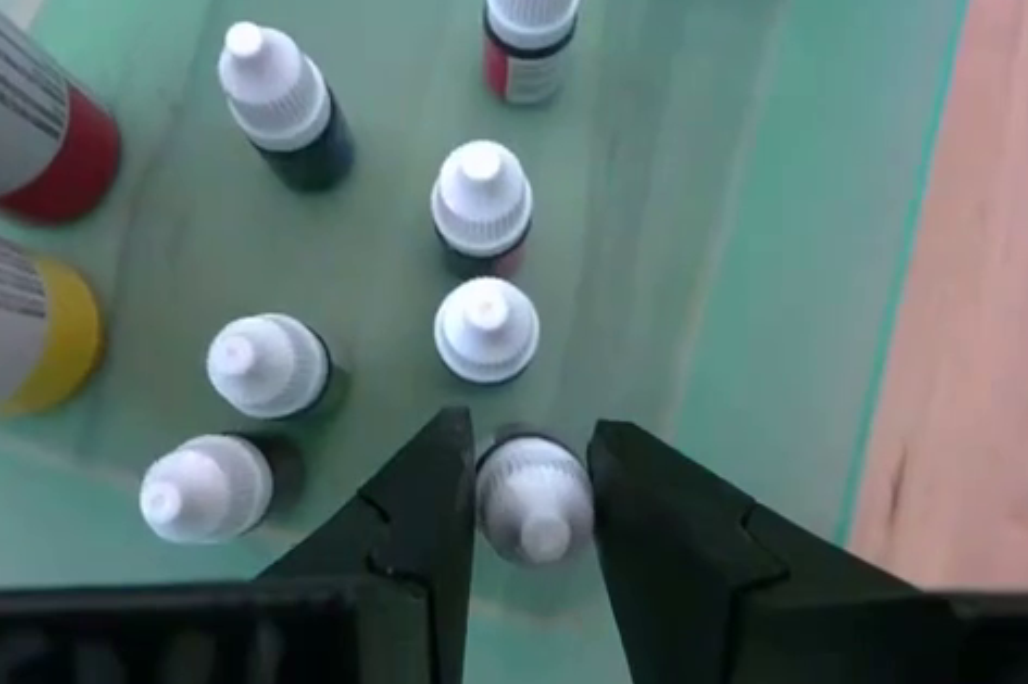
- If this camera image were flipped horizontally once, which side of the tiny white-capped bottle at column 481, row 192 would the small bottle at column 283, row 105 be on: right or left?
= right
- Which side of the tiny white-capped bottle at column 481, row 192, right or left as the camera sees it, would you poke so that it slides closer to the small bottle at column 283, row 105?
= right
